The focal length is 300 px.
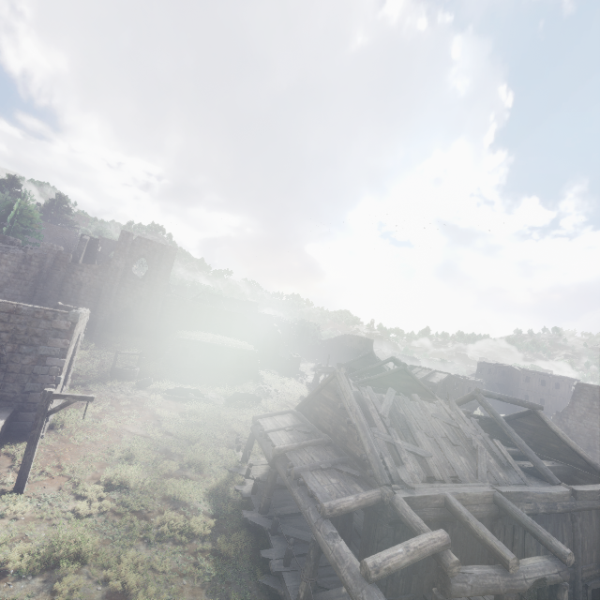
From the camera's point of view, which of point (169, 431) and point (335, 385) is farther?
point (169, 431)

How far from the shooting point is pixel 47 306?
29.7 meters

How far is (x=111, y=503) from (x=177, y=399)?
11.7m

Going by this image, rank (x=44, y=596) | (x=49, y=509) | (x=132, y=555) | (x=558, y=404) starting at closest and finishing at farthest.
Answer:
(x=44, y=596) < (x=132, y=555) < (x=49, y=509) < (x=558, y=404)

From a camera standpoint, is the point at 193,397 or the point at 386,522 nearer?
the point at 386,522

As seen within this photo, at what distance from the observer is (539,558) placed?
29.3 ft

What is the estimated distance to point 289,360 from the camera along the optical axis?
43.3m

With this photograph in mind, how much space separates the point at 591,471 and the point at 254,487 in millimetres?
17449

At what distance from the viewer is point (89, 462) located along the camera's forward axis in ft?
42.7

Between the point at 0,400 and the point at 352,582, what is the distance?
1548 centimetres

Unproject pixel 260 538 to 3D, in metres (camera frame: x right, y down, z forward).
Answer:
(-1.57, 9.39, 11.81)

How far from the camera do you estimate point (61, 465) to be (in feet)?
40.3

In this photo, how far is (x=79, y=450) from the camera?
13602 mm

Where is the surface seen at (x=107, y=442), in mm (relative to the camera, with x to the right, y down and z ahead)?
(-9658, 7120, 15039)

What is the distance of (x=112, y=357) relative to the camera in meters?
26.3

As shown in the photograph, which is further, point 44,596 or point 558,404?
point 558,404

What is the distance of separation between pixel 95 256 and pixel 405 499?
148ft

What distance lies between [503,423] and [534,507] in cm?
461

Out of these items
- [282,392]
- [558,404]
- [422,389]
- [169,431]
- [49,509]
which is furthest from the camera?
[558,404]

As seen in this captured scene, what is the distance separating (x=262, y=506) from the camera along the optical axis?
41.2 ft

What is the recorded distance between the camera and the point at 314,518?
928 centimetres

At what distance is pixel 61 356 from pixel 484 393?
73.5 ft

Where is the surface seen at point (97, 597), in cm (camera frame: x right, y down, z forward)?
(-491, 724, 730)
